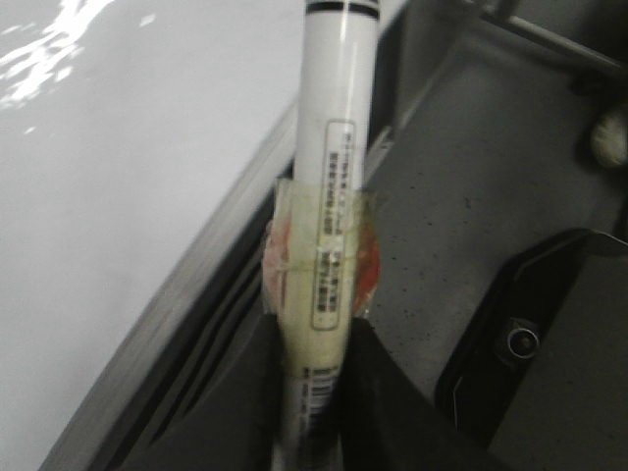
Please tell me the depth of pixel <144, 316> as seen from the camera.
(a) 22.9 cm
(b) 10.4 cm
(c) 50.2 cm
a
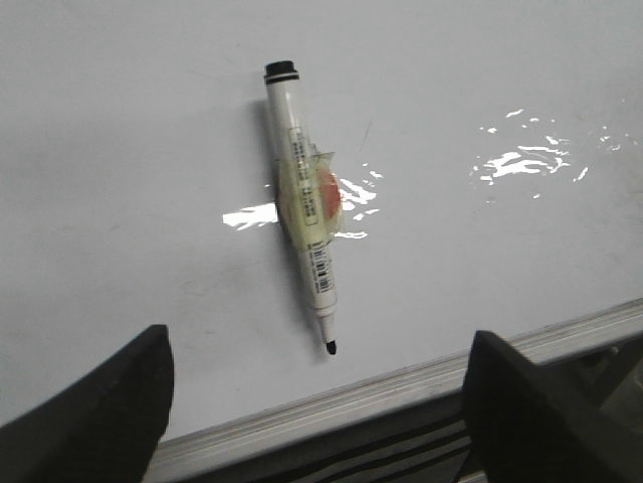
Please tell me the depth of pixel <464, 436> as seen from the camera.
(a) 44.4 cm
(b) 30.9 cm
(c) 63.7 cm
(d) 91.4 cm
a
